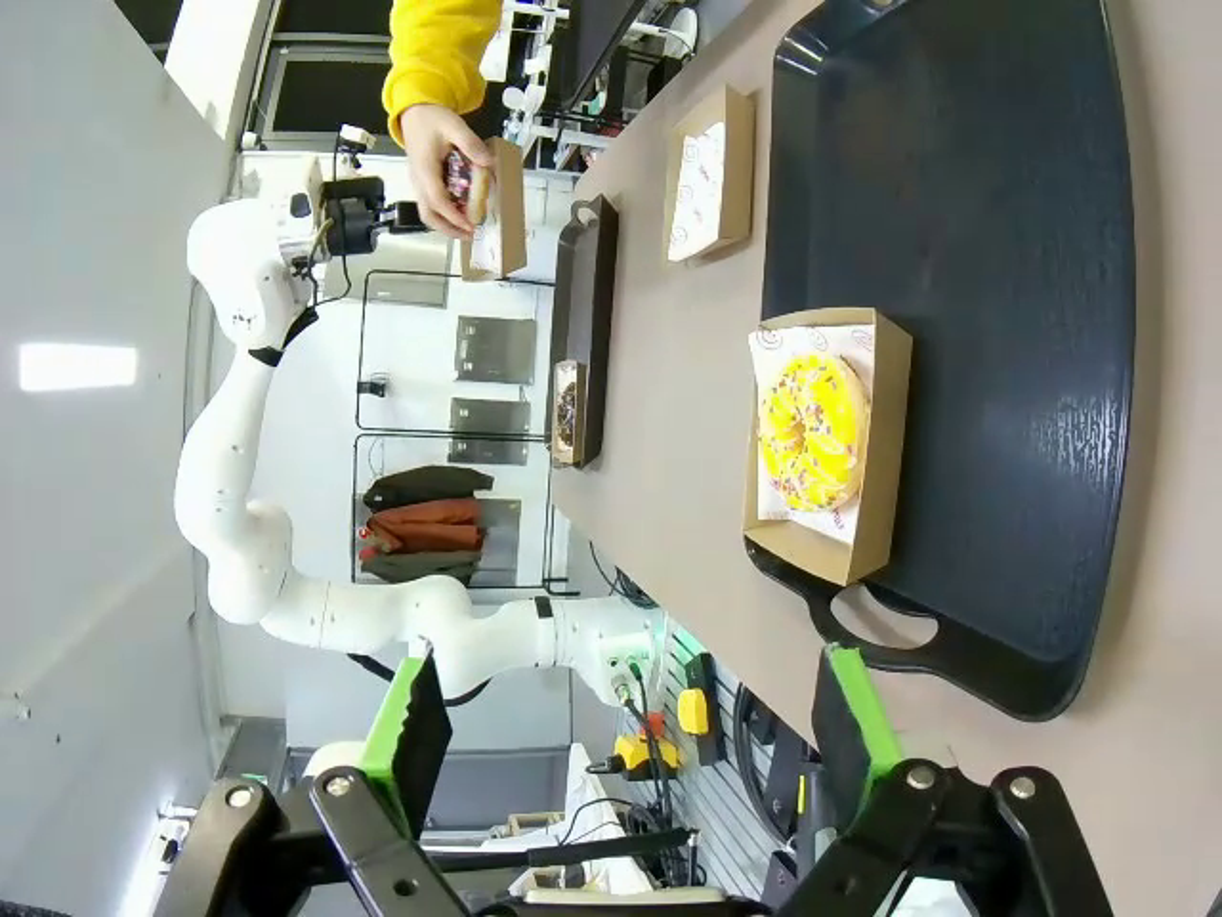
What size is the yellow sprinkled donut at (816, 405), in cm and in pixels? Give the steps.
Real span ≈ 8.8 cm
Edges: (813, 356), (813, 509)
Span in the image = 509 − 356 = 153 px
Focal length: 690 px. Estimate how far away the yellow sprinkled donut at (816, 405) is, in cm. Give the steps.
Depth = focal length × real span ÷ span in the image = 690 × 8.8 ÷ 153 = 39.7 cm
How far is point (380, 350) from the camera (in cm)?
408.6
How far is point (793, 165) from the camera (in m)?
0.443
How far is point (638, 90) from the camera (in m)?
2.966
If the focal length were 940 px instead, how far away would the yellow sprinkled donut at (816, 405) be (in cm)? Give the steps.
Depth = focal length × real span ÷ span in the image = 940 × 8.8 ÷ 153 = 54.1 cm
